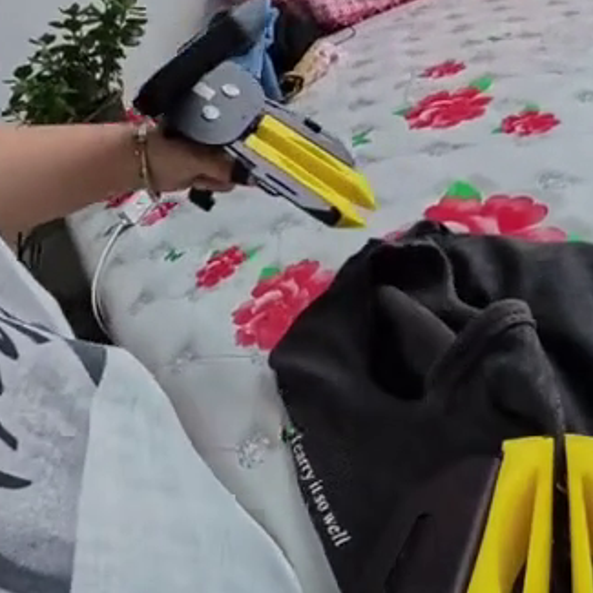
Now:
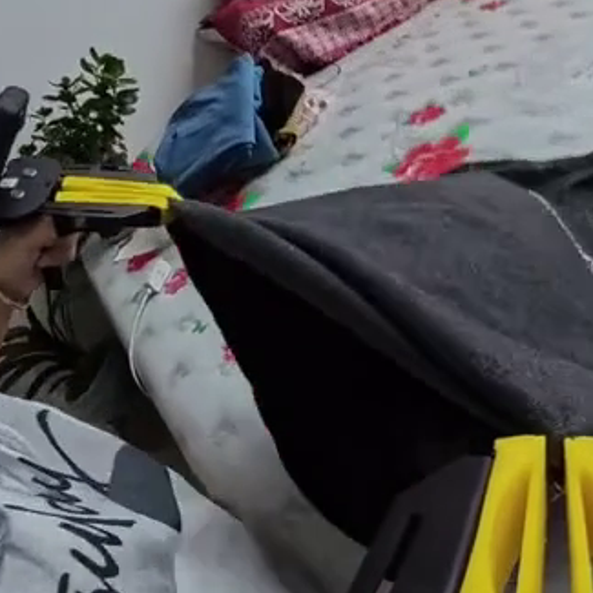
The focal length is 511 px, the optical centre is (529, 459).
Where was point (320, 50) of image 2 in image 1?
[336, 12]
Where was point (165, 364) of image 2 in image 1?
[128, 291]
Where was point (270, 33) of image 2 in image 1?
out of view
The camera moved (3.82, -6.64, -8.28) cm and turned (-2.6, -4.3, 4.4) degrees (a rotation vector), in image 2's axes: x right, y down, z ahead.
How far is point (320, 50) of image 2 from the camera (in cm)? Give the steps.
Match in image 1: (336, 12)
Lens distortion: too large to triangulate
Depth ≈ 98.5 cm
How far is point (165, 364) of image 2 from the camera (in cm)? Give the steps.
Match in image 1: (128, 291)
Lens distortion: too large to triangulate
Depth ≈ 65.4 cm
